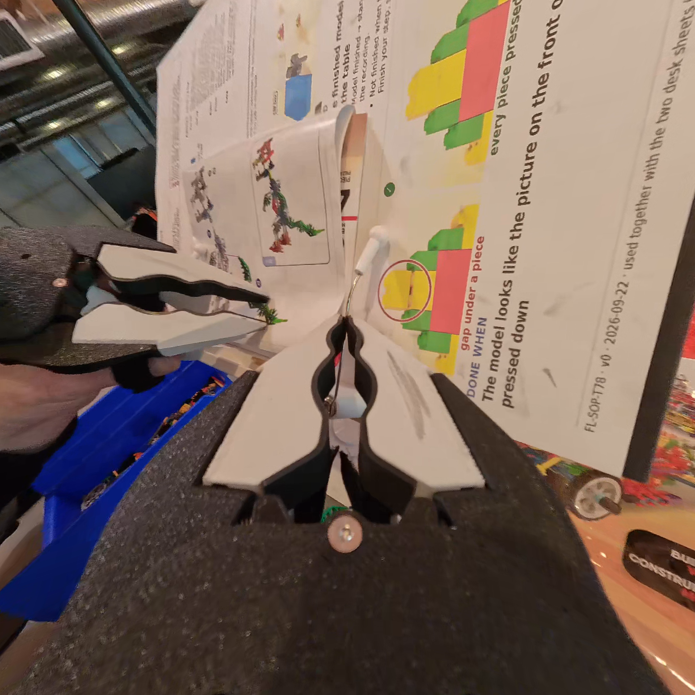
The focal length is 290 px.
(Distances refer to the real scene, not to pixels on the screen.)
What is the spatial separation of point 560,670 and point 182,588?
0.175 feet

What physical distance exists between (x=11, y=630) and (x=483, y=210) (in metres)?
0.639

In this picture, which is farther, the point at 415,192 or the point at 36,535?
the point at 36,535

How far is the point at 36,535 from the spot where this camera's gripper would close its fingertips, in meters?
0.642

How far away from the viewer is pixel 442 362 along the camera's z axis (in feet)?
0.427

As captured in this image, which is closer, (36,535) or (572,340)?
(572,340)

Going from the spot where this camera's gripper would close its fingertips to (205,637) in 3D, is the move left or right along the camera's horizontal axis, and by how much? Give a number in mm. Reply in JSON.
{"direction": "left", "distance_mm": 20}

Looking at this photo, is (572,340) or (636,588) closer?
(572,340)

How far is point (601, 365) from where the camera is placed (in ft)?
0.309

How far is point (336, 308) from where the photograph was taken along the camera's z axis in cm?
16.9

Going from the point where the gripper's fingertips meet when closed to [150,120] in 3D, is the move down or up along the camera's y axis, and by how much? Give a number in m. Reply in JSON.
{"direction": "up", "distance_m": 0.643}

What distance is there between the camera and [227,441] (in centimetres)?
7.2

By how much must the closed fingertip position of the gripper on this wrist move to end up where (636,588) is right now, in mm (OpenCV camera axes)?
(171, 158, 20)

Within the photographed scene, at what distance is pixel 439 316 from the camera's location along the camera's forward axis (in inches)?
5.10

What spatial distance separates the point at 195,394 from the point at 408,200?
0.518 metres

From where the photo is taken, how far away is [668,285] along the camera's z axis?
83 millimetres

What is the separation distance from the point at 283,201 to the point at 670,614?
0.323m

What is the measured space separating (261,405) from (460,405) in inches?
2.24

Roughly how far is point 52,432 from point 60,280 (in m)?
0.143

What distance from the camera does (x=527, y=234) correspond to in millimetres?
106

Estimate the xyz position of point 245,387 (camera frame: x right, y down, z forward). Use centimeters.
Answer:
(-3.1, 1.2, 8.9)

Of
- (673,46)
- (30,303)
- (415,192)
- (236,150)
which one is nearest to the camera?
(673,46)

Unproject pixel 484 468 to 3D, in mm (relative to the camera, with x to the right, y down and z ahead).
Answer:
(31, 28, 67)

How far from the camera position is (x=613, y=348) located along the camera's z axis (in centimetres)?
9.2

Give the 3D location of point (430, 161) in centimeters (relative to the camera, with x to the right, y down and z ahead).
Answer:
(3.6, -8.1, 12.8)

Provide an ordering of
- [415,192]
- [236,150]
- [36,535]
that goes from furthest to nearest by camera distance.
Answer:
[36,535] > [236,150] > [415,192]

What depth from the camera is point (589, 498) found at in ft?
0.701
